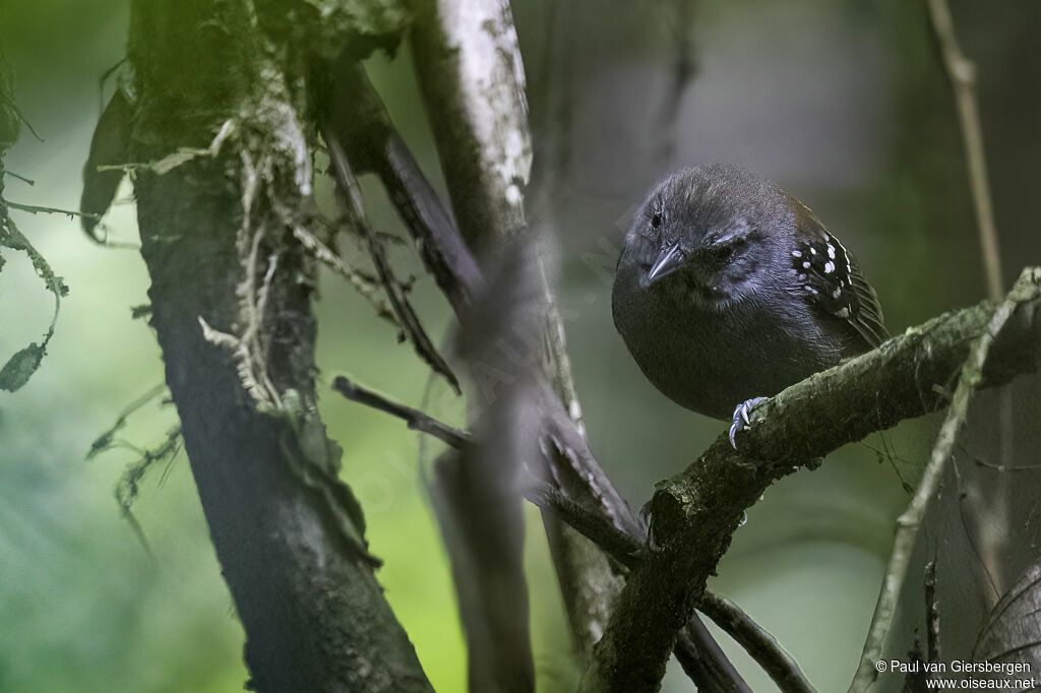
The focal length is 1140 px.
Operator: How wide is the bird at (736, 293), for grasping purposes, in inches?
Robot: 2 inches
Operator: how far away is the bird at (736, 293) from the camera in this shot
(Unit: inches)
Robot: 11 inches
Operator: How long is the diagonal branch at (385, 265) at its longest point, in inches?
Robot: 3 inches
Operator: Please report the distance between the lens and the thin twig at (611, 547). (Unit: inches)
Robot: 11 inches
